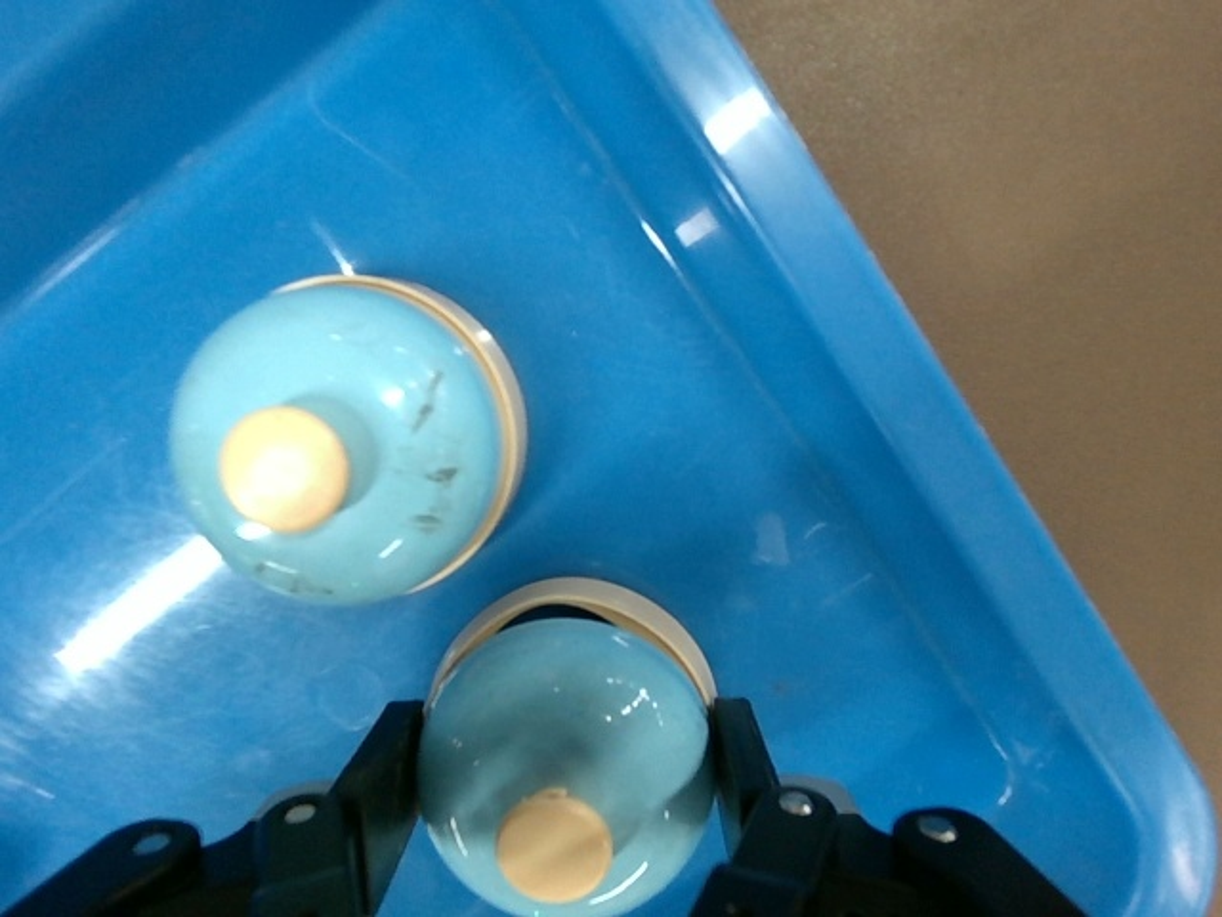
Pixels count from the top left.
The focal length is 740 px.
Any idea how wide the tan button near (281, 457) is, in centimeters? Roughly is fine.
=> It's about 2 cm across.
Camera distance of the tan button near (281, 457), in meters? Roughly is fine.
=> I'd estimate 0.11 m.
